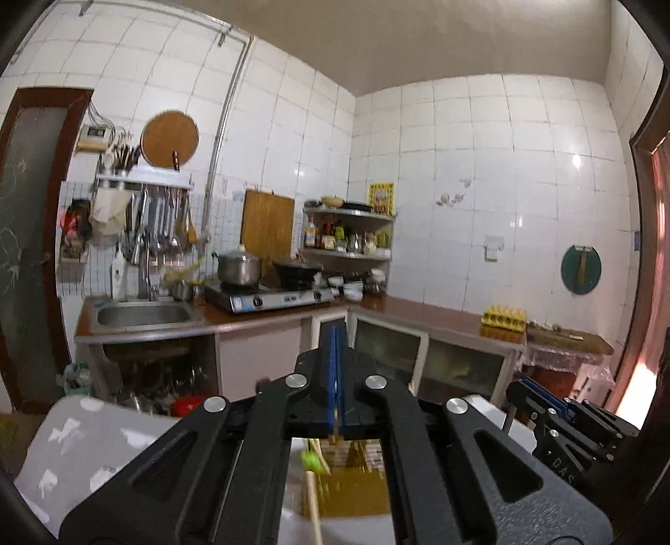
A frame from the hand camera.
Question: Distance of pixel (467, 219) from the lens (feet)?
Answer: 5.6

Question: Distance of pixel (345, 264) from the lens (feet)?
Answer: 7.3

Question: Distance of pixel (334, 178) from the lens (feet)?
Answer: 7.4

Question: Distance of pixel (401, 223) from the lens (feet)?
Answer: 6.7

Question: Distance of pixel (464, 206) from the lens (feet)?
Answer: 5.6

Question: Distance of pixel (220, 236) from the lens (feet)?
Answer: 5.0

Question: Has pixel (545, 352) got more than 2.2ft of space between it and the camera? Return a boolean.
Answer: True

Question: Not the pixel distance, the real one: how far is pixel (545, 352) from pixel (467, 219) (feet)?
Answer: 3.6

